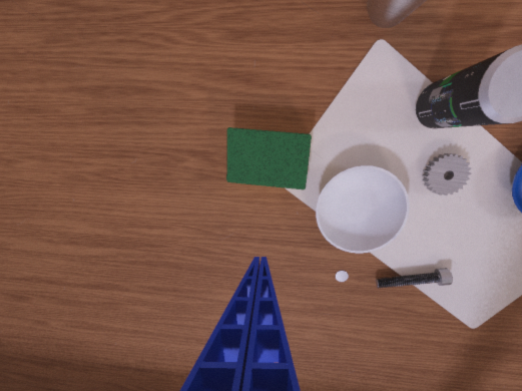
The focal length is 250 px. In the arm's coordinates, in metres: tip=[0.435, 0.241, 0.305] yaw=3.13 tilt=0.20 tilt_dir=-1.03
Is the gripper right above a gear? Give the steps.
Gear: at (453, 175)
Going straight down, the gripper lands at: (290, 186)
Error right in the picture ≈ 0.208 m
Error up in the picture ≈ 0.025 m
Picture right, in the arm's axes = (cos(yaw), sin(yaw)) = (cos(3.13), sin(3.13)) = (-1.000, 0.012)
Picture up, in the arm's axes = (-sin(yaw), cos(yaw)) = (-0.012, -1.000)
Move = error right · picture right + error up · picture up = 0.208 · (-1.000, 0.012) + 0.025 · (-0.012, -1.000) = (-0.208, -0.023) m
New position = tip + move = (0.435, 0.241) + (-0.208, -0.023) = (0.227, 0.218) m
Length of the move = √((-0.208)² + (-0.023)²) = 0.209 m
Lined up (within 0.02 m)? 0.209 ≥ 0.02, so no
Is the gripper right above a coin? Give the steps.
Coin: at (342, 276)
Going straight down, the gripper lands at: (290, 186)
Error right in the picture ≈ 0.088 m
Error up in the picture ≈ -0.138 m
Picture right, in the arm's axes = (cos(yaw), sin(yaw)) = (cos(3.13), sin(3.13)) = (-1.000, 0.012)
Picture up, in the arm's axes = (-sin(yaw), cos(yaw)) = (-0.012, -1.000)
Move = error right · picture right + error up · picture up = 0.088 · (-1.000, 0.012) + (-0.138) · (-0.012, -1.000) = (-0.086, 0.139) m
New position = tip + move = (0.435, 0.241) + (-0.086, 0.139) = (0.349, 0.380) m
Length of the move = √((-0.086)² + 0.139²) = 0.163 m
Lined up (within 0.02 m)? 0.163 ≥ 0.02, so no
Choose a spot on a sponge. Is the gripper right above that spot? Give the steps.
Sponge: at (268, 157)
Going straight down, the gripper lands at: (290, 186)
Error right in the picture ≈ -0.027 m
Error up in the picture ≈ 0.042 m
Picture right, in the arm's axes = (cos(yaw), sin(yaw)) = (cos(3.13), sin(3.13)) = (-1.000, 0.012)
Picture up, in the arm's axes = (-sin(yaw), cos(yaw)) = (-0.012, -1.000)
Move = error right · picture right + error up · picture up = -0.027 · (-1.000, 0.012) + 0.042 · (-0.012, -1.000) = (0.026, -0.042) m
New position = tip + move = (0.435, 0.241) + (0.026, -0.042) = (0.461, 0.199) m
Length of the move = √(0.026² + (-0.042)²) = 0.049 m
Lined up (within 0.02 m)? 0.049 ≥ 0.02, so no
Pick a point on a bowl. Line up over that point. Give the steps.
Bowl: at (362, 209)
Going straight down, the gripper lands at: (290, 186)
Error right in the picture ≈ 0.103 m
Error up in the picture ≈ -0.027 m
Picture right, in the arm's axes = (cos(yaw), sin(yaw)) = (cos(3.13), sin(3.13)) = (-1.000, 0.012)
Picture up, in the arm's axes = (-sin(yaw), cos(yaw)) = (-0.012, -1.000)
Move = error right · picture right + error up · picture up = 0.103 · (-1.000, 0.012) + (-0.027) · (-0.012, -1.000) = (-0.103, 0.028) m
New position = tip + move = (0.435, 0.241) + (-0.103, 0.028) = (0.332, 0.269) m
Length of the move = √((-0.103)² + 0.028²) = 0.107 m
Lined up already (within 0.02 m)? 0.107 ≥ 0.02, so no
